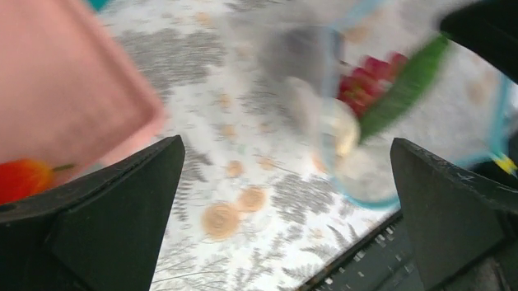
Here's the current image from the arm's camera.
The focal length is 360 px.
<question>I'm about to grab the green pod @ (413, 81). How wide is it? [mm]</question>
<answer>22 millimeters</answer>
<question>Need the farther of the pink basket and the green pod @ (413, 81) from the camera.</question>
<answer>The pink basket</answer>
